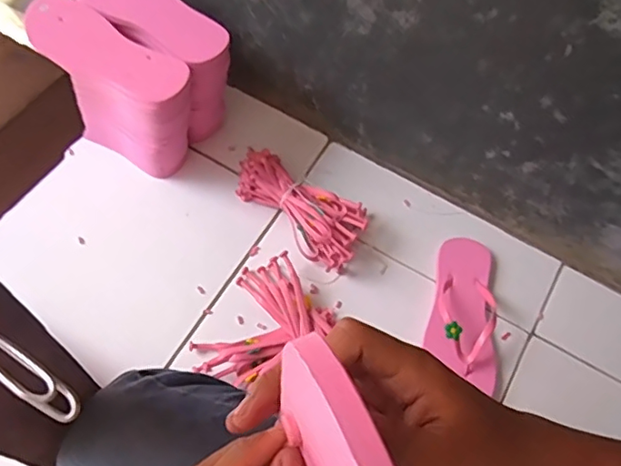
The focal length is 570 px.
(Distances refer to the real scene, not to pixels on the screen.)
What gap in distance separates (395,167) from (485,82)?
23.1 cm

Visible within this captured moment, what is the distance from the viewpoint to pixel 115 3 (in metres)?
0.75

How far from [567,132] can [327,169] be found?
0.35 meters

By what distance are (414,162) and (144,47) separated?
0.41 meters

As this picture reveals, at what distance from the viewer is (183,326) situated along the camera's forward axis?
0.76 meters

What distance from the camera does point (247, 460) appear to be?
226 mm

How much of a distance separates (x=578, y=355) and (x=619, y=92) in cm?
35.4

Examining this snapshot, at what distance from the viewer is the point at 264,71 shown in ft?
2.87

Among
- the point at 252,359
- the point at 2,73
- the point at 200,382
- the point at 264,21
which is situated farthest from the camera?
the point at 264,21

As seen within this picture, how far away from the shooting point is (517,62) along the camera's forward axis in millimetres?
633

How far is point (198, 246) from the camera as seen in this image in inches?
32.08

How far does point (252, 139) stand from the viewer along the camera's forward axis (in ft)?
2.97

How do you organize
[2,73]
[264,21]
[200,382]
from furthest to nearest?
[264,21], [200,382], [2,73]

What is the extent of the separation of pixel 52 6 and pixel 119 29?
89mm

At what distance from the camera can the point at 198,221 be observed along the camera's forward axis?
0.83 metres

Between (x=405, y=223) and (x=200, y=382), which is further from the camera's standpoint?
(x=405, y=223)

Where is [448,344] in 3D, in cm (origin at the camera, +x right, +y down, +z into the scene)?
(17.5, 14.1, 71.9)

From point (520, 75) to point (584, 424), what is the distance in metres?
0.47

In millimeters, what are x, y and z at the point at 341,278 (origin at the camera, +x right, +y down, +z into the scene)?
(44, 64, 802)

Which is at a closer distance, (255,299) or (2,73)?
(2,73)

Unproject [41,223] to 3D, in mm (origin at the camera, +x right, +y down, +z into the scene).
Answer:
(-386, -14, 806)

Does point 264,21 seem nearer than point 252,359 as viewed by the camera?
No

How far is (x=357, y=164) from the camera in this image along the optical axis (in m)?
0.90
